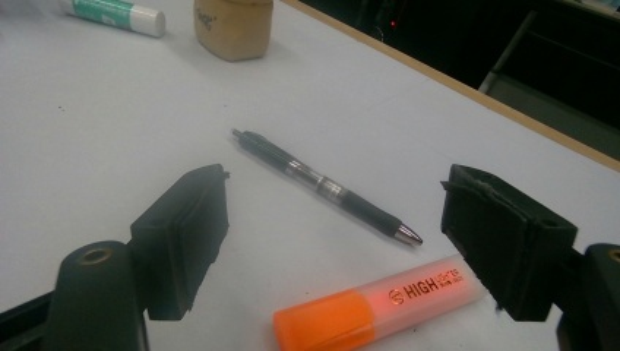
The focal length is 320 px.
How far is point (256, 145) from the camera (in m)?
0.223
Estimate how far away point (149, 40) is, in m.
0.324
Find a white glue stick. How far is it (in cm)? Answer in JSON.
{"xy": [127, 16], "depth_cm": 31.3}
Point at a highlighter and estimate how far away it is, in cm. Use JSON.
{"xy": [338, 322], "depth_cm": 13.6}
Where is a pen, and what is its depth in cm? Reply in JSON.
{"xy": [375, 217], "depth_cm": 19.5}
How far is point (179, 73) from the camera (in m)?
0.287
